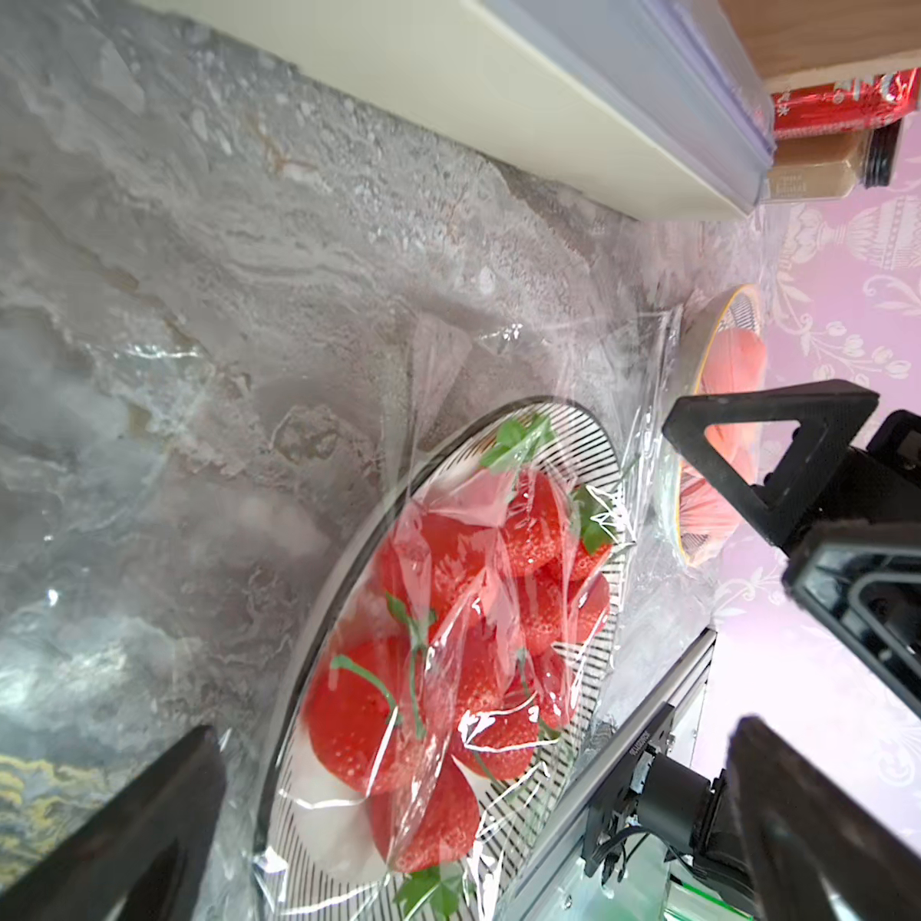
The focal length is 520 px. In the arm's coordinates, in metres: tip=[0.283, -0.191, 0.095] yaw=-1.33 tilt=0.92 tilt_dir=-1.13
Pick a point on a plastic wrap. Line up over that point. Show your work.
Plastic wrap: pixel (514, 574)
Going straight down, the gripper lands at: (329, 645)
Offset right in the picture: about 0.077 m
Offset up in the picture: about -0.018 m, ignoring height (the point only appears above the landing spot because of the viewpoint)
Picture right, in the arm's axes = (cos(yaw), sin(yaw)) = (cos(-1.33), sin(-1.33)) = (0.238, -0.971)
Picture up, in the arm's axes = (-sin(yaw), cos(yaw)) = (0.971, 0.238)
Move = offset right * picture right + offset up * picture up = 0.077 * (0.238, -0.971) + (-0.018) * (0.971, 0.238) = (0.001, -0.079) m
Target = tip + move = (0.283, -0.191) + (0.001, -0.079) = (0.284, -0.270) m
Length of the move = sqrt(0.001^2 + (-0.079)^2) = 0.079 m
Lined up already (within 0.02 m)? 0.079 >= 0.02, so no
